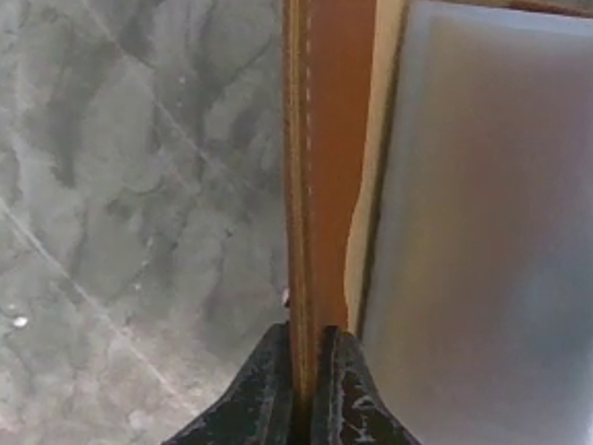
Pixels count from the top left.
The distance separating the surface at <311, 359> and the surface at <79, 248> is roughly 7.1cm.
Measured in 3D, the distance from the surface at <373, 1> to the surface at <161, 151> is 5.0cm.
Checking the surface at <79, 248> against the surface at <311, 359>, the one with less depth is the surface at <311, 359>.
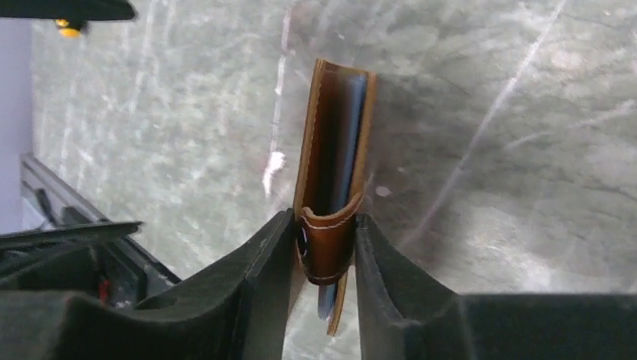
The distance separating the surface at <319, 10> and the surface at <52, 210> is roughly 51.0cm.
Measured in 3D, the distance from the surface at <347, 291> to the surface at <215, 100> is 16.1cm.
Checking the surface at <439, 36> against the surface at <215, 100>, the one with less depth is the surface at <439, 36>.
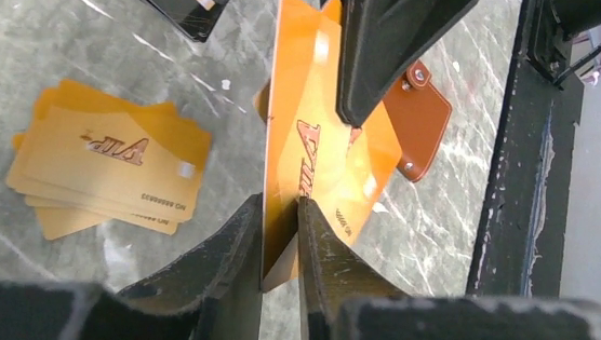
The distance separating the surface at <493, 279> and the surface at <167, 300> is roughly 39.4cm.
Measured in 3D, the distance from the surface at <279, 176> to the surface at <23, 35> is 17.9cm.
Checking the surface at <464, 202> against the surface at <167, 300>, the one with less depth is the surface at <167, 300>.
